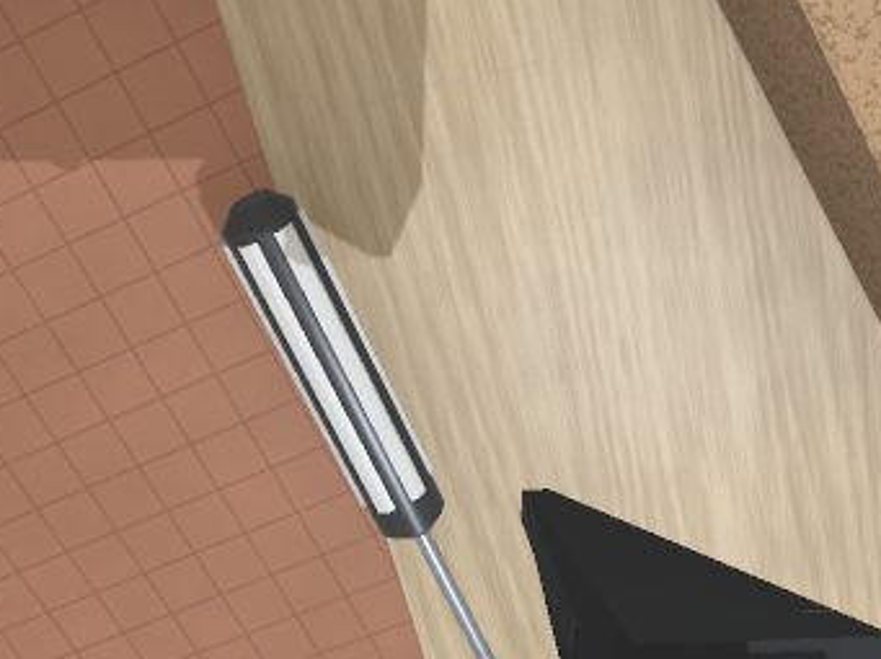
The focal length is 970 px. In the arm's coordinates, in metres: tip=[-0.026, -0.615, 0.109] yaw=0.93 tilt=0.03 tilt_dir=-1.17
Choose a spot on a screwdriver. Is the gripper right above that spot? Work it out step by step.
Screwdriver: at (342, 383)
Going straight down, the gripper lands at: (262, 358)
Gap right in the image ~ 0.015 m
Gap up in the image ~ 0.003 m
Image right, in the arm's axes = (cos(yaw), sin(yaw)) = (cos(0.93), sin(0.93)) = (0.598, 0.802)
Image up, in the arm's axes = (-sin(yaw), cos(yaw)) = (-0.802, 0.598)
Move = gap right * image right + gap up * image up = 0.015 * (0.598, 0.802) + 0.003 * (-0.802, 0.598) = (0.007, 0.014) m
Goal = tip + move = (-0.026, -0.615) + (0.007, 0.014) = (-0.019, -0.601) m
Distance to move = sqrt(0.007**2 + 0.014**2) = 0.016 m
Lined up (within 0.02 m)? 0.016 < 0.02, so yes
